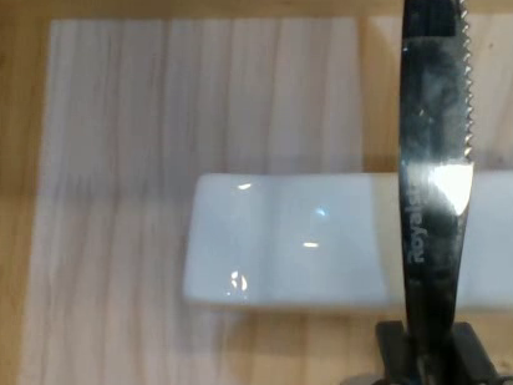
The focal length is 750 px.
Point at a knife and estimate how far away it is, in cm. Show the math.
Pixel: (435, 167)
Edge pixels: (400, 147), (470, 147)
Size in the image = 470 - 400 = 70 px
Real size ~ 1.5 cm
Depth = focal length * real size / size in the image = 750 * 1.5 / 70 = 16.1 cm
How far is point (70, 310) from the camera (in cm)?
27.4
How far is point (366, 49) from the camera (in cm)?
26.7
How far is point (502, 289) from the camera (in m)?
0.225
